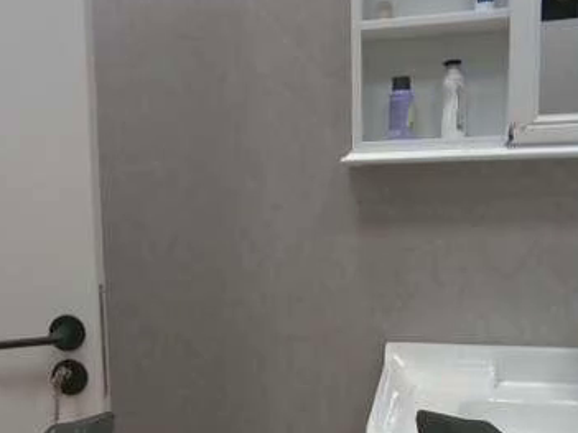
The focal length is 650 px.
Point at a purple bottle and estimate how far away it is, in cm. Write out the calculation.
Position in the image: (400, 102)
Edge pixels: (401, 76), (401, 139)
Size in pixels = 139 - 76 = 63 px
Physical size ≈ 9.7 cm
Depth = focal length · physical size / size in pixels = 650 · 9.7 / 63 = 100.1 cm
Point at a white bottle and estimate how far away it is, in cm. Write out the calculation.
Position in the image: (455, 81)
Edge pixels: (453, 60), (453, 137)
Size in pixels = 137 - 60 = 77 px
Physical size ≈ 12.1 cm
Depth = focal length · physical size / size in pixels = 650 · 12.1 / 77 = 102.1 cm
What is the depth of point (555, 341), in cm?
115.0
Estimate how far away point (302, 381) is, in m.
1.271
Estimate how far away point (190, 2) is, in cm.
116.0
